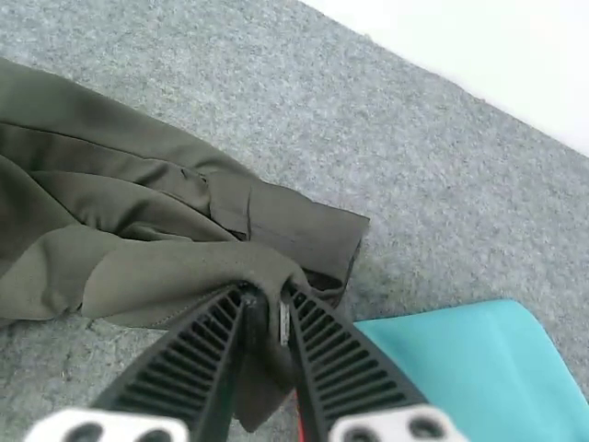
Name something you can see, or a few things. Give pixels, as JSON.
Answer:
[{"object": "olive shirt", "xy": [137, 240]}]

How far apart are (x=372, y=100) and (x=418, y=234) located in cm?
14.2

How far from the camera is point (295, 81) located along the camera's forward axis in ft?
1.291

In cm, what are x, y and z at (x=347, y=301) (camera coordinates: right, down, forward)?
(3.5, 6.4, 32.9)

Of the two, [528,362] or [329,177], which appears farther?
[329,177]

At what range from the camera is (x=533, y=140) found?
0.460 m

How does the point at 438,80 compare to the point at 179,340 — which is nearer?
the point at 179,340

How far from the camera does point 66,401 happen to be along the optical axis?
25.4 cm

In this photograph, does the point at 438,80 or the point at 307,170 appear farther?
the point at 438,80

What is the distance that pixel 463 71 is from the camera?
0.446 metres

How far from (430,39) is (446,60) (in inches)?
1.19

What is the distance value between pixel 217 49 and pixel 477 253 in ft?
0.992

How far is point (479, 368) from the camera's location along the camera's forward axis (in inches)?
10.81

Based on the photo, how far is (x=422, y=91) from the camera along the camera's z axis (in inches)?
17.21

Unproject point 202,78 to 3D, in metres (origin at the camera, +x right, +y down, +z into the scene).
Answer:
(-0.089, -0.125, 0.365)

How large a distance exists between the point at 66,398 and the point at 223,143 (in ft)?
0.696

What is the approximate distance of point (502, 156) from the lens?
17.19 inches

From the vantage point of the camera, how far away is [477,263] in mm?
378
